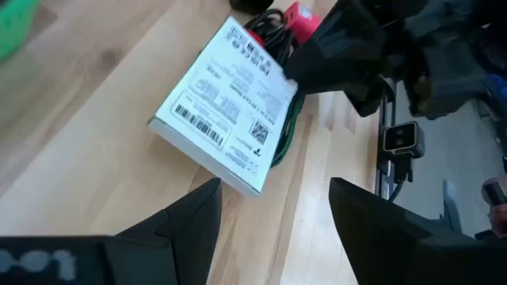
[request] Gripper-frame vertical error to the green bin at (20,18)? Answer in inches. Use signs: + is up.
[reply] 2.8
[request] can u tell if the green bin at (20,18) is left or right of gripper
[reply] left
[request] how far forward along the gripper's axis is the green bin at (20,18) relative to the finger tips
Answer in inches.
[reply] 1.3
